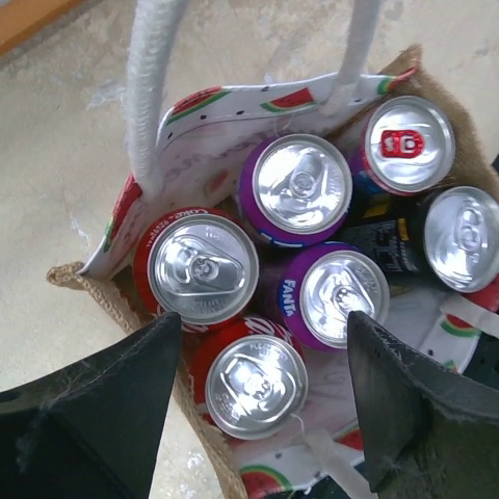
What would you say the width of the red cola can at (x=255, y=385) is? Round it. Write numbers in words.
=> Six centimetres.
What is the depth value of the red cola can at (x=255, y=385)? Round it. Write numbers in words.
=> Twenty centimetres.
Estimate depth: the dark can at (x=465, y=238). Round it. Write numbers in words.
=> Twenty-one centimetres.
